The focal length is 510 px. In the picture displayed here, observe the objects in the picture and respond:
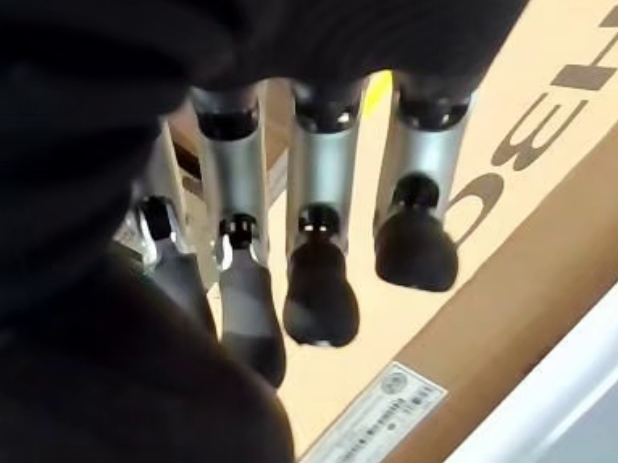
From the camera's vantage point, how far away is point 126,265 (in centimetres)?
7.7

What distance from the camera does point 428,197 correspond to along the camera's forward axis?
0.421 feet

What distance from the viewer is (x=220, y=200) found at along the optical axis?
13.3 centimetres

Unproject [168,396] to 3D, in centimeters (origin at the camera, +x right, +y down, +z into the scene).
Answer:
(-1.8, 2.2, 6.4)

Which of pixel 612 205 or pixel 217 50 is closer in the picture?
pixel 217 50

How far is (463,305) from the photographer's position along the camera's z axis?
0.300 m

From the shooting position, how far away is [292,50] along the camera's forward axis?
86 millimetres

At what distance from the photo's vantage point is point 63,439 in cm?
5.7

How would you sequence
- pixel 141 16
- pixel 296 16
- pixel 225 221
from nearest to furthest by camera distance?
1. pixel 141 16
2. pixel 296 16
3. pixel 225 221

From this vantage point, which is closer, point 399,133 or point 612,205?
point 399,133

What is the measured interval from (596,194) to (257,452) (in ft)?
0.894

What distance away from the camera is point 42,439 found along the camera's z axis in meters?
0.056

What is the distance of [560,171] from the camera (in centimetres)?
30.0

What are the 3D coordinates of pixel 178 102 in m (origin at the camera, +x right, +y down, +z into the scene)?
(-0.017, -0.016, 0.066)

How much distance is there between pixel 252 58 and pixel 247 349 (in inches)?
2.55

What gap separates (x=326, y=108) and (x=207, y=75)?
0.136ft

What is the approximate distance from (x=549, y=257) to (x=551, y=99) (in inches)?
3.99

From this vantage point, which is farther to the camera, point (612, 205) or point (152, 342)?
point (612, 205)

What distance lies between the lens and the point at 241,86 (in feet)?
0.313

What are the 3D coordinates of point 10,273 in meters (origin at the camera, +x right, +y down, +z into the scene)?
(-0.037, 0.005, 0.059)

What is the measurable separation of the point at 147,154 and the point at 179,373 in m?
0.030

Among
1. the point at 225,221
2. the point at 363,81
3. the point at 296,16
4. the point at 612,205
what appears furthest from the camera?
the point at 612,205
